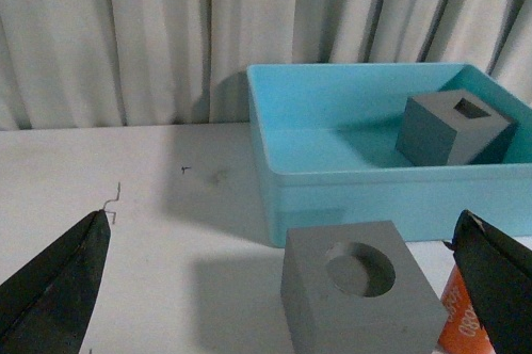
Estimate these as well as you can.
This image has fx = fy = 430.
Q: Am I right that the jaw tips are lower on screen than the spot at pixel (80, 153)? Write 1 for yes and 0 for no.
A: 1
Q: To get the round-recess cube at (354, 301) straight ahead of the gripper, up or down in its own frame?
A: down
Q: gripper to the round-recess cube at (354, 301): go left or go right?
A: right
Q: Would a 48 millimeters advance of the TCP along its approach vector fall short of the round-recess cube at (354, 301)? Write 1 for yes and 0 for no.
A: 1
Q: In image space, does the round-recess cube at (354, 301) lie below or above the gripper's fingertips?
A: below
